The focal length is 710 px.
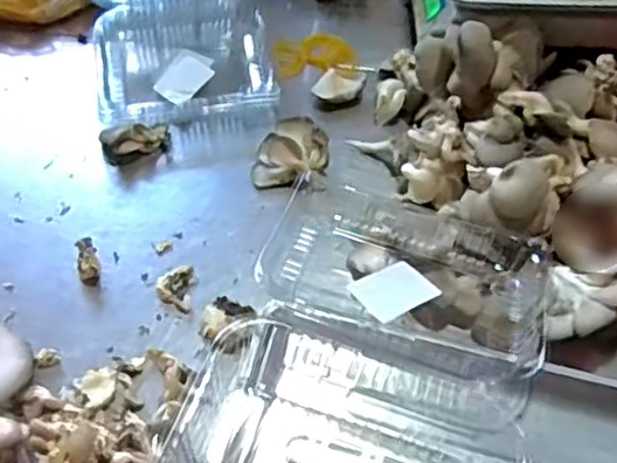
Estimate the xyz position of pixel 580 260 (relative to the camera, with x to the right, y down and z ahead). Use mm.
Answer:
(243, 26, 671)

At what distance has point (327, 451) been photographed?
443 millimetres

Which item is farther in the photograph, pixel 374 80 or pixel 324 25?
pixel 324 25

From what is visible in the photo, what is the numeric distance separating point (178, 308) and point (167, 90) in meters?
0.256

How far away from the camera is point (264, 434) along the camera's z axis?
44.2cm

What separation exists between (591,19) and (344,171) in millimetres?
305

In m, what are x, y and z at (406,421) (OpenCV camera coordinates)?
(0.062, 0.123, 0.466)

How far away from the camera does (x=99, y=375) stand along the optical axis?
568mm

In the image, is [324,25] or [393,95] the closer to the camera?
[393,95]

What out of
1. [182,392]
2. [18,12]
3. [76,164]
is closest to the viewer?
[182,392]

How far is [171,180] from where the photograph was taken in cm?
72.3

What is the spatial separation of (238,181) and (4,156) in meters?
0.250

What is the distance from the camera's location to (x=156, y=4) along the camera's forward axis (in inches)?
31.31

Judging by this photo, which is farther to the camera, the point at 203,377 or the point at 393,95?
the point at 393,95

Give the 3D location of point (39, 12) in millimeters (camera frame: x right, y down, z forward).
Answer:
(-316, -257, 807)

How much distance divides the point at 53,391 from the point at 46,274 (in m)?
0.119

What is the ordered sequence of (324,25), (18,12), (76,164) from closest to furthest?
(76,164) < (18,12) < (324,25)

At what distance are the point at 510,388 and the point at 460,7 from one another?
17.45 inches

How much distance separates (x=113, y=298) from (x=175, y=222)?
0.329 feet

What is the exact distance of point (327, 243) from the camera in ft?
2.185

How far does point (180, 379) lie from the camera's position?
57.7 cm

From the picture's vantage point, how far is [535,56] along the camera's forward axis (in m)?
0.728

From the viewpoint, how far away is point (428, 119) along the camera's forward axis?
2.392 ft
